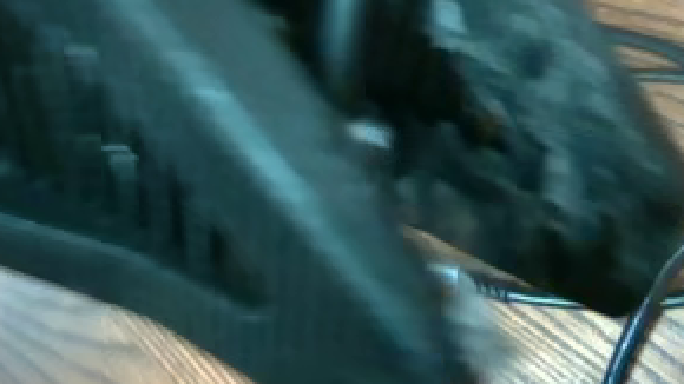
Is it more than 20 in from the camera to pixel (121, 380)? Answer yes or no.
no
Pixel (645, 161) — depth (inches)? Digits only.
2.2
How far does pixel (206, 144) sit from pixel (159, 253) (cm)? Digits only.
1.9
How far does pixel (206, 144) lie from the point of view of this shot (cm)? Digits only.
4.7
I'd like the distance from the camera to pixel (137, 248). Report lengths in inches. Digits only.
2.5
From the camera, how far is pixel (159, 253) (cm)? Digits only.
6.3
